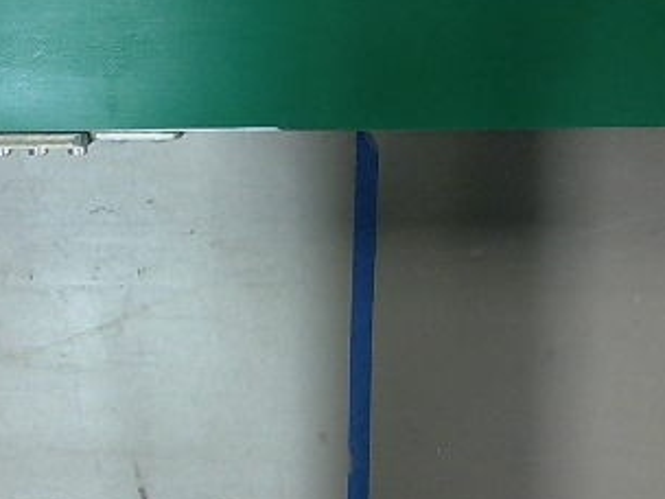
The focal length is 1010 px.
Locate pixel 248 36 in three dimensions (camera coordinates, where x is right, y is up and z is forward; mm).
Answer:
(-31, 78, 364)

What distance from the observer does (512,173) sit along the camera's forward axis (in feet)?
1.483

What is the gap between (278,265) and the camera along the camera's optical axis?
1.508 feet

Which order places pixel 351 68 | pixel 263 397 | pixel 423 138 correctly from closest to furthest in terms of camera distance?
pixel 351 68
pixel 423 138
pixel 263 397

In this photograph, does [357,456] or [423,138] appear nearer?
[423,138]

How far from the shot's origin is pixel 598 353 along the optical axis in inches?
18.78

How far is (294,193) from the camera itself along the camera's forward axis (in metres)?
0.451

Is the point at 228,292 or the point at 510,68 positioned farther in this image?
the point at 228,292

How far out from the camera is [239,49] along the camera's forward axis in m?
0.365

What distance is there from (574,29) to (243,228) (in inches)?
6.68

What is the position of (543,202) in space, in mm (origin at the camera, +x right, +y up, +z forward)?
(94, 21, 456)

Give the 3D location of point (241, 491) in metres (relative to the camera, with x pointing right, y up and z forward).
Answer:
(-0.043, -0.114, 0.489)

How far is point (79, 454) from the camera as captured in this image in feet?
1.579

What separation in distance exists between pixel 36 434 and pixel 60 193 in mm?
116

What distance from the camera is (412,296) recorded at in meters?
0.466

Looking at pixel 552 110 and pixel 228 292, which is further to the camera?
pixel 228 292

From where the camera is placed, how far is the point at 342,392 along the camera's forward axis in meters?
0.478

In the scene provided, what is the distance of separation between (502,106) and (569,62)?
0.029m

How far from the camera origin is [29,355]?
1.532ft

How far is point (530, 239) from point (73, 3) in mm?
226

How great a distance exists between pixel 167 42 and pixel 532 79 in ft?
0.442

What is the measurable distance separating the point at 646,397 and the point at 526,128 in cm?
17.3

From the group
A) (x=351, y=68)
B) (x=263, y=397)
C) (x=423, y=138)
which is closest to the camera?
(x=351, y=68)
